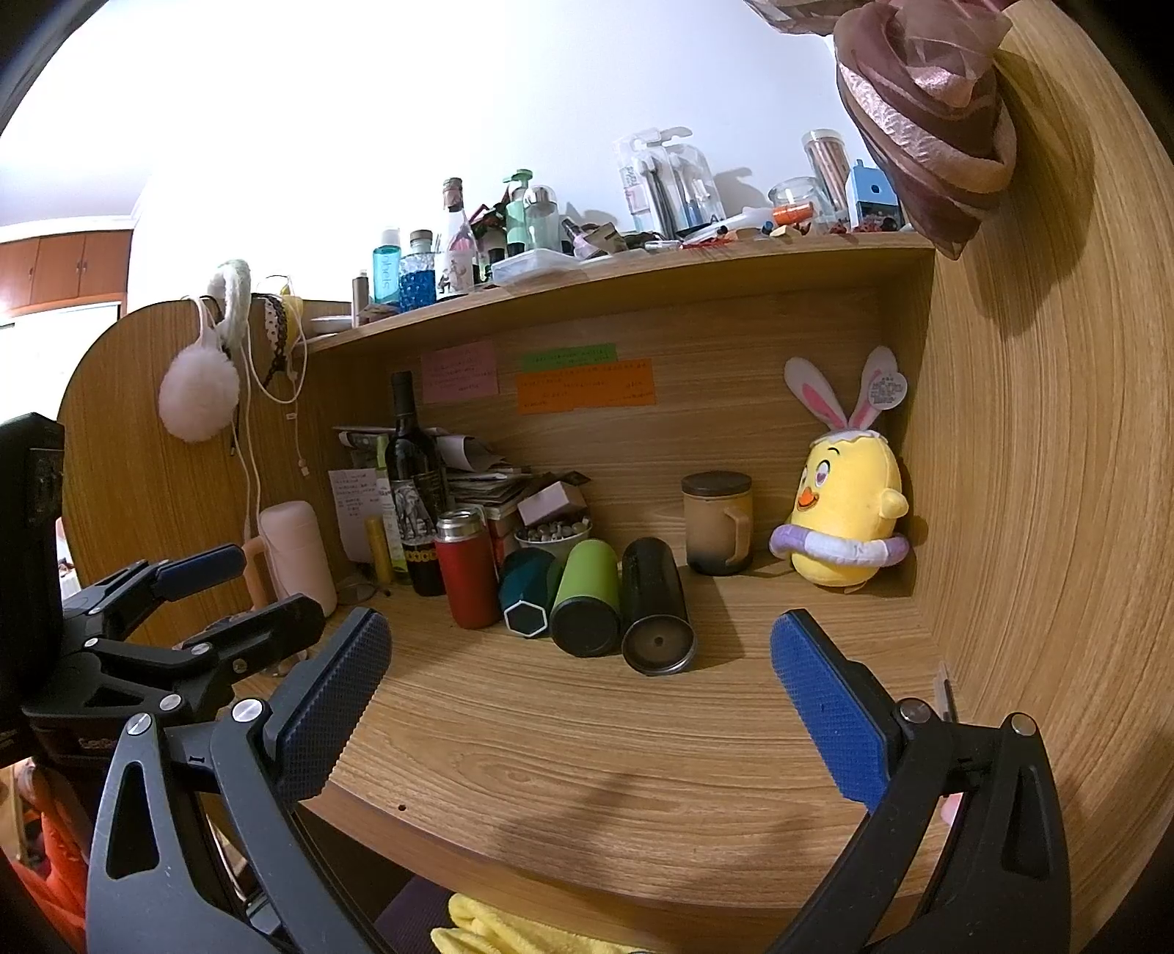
**Question:** In the camera's frame, with x right, y up, z backward, what is the (x, y, z) position of the brown mug in cm?
**Answer:** (16.8, -2.3, -51.6)

**Question:** Relative to the camera, where is the green cup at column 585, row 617? Axes are x right, y up, z backward; units are cm.
**Answer:** (0.8, -11.8, -40.4)

**Question:** Provide the 3D position vector of the yellow chick plush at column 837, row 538 in the camera's frame, axes x right, y up, z backward, in cm.
**Answer:** (25.8, -4.9, -39.4)

**Question:** Give the 3D coordinates of the red tumbler relative to the camera origin, in cm, with the axis convention x right, y up, z backward.
**Answer:** (-12.0, -4.8, -46.7)

